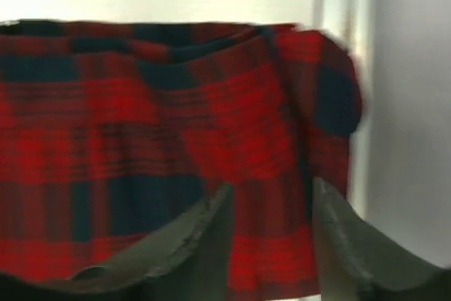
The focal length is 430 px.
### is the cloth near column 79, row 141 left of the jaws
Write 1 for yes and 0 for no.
1

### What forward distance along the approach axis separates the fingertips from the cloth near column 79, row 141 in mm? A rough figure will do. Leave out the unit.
79

